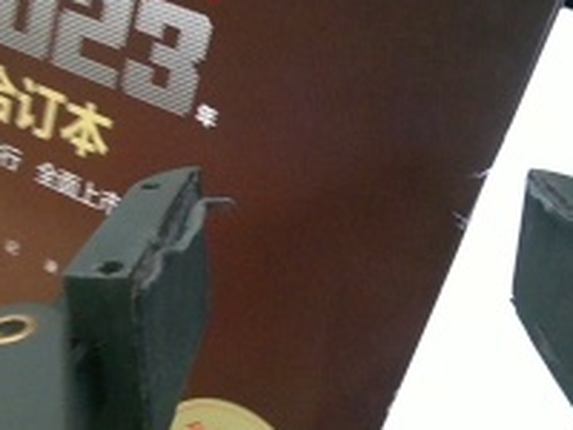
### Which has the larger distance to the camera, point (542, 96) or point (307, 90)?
Probably point (542, 96).

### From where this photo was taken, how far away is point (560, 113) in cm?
I'd estimate 41.1cm.

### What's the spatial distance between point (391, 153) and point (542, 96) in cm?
Roughly 34.5cm in a straight line.

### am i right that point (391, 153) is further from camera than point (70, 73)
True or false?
False

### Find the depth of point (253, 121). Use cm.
It's roughly 13.8cm from the lens.

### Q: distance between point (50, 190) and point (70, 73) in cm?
Roughly 3.1cm.

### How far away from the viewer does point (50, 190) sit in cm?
Roughly 16.3cm from the viewpoint.

